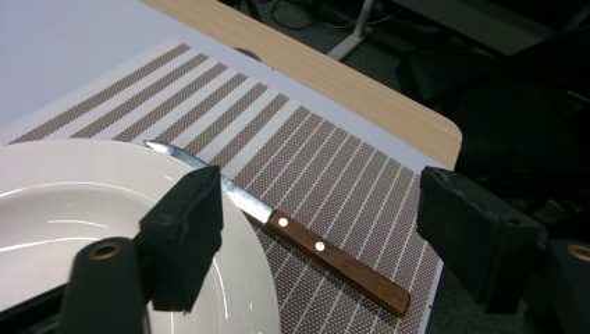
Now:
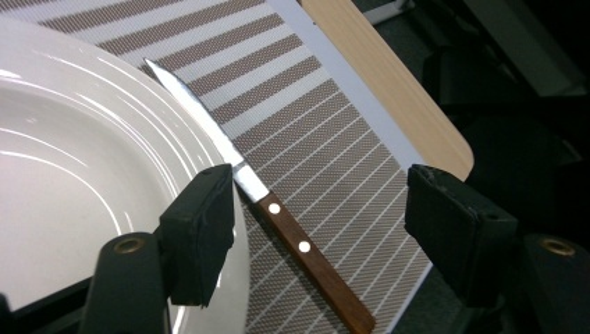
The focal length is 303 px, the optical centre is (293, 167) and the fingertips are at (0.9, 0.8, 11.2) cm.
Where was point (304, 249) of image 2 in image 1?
[320, 248]
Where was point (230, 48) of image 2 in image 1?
[210, 110]
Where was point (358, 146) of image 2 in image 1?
[343, 151]
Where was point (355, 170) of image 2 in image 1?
[345, 174]
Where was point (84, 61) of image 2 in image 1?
[97, 152]
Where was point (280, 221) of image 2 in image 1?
[291, 231]
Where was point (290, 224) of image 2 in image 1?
[301, 231]
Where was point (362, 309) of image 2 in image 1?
[393, 286]
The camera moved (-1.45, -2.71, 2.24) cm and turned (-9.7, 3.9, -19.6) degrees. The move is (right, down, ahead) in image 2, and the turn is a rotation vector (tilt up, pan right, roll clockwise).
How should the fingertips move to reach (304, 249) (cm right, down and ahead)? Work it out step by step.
Match in image 1: (320, 248)
Lens distortion: small
Without the rotation = (320, 248) rotated by (9.7, -3.9, 19.6) degrees = (280, 197)
Parallax in y = 197 − 249 = -52 px
Pixels from centre = 197 − 167 = 30 px
Depth = (focal length × move down − pixels from centre × move ahead) ÷ parallax = (303 × (-2.71) − 30 × 2.24) ÷ (-52) = (-821.13 − 67.2) ÷ (-52) = -888.33 ÷ (-52) = 17.1 cm
Right of the camera = (x − centre x) × depth ÷ focal length = (304 − 293) × 17.1 ÷ 303 = 0.6 cm
Down from the camera = (y − centre y) × depth ÷ focal length = (249 − 167) × 17.1 ÷ 303 = 4.6 cm
From the fingertips = (right, down, depth) − fingertips = (0.6, 4.6, 17.1) − (0.9, 0.8, 11.2) = (-0.3, 3.8, 5.9) cm
Between the fingers? no
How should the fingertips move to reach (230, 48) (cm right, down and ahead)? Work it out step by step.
Match in image 1: (210, 110)
Lens distortion: small
Without the rotation = (210, 110) rotated by (9.7, -3.9, 19.6) degrees = (217, 23)
Parallax in y = 23 − 48 = -25 px
Pixels from centre = 23 − 167 = -144 px
Depth = (focal length × move down − pixels from centre × move ahead) ÷ parallax = (303 × (-2.71) − (-144) × 2.24) ÷ (-25) = (-821.13 − (-322.56)) ÷ (-25) = -498.57 ÷ (-25) = 19.9 cm
Right of the camera = (x − centre x) × depth ÷ focal length = (230 − 293) × 19.9 ÷ 303 = -4.1 cm
Down from the camera = (y − centre y) × depth ÷ focal length = (48 − 167) × 19.9 ÷ 303 = -7.8 cm
From the fingertips = (right, down, depth) − fingertips = (-4.1, -7.8, 19.9) − (0.9, 0.8, 11.2) = (-5.0, -8.6, 8.7) cm
Between the fingers? no
